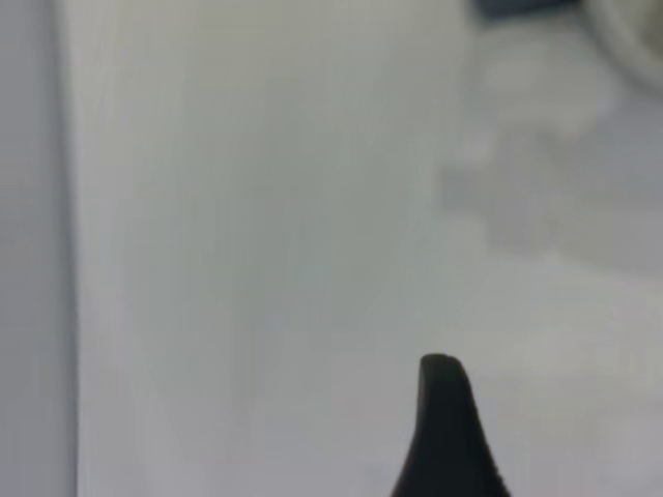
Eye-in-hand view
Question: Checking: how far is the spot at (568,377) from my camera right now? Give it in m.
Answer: It's 0.293 m away.

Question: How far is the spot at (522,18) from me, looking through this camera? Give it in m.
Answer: 0.247 m or so.

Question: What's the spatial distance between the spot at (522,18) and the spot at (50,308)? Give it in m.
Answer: It's about 0.332 m.

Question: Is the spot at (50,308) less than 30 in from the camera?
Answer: yep

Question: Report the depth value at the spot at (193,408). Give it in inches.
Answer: 15.6 in, roughly.

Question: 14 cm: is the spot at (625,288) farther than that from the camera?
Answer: yep

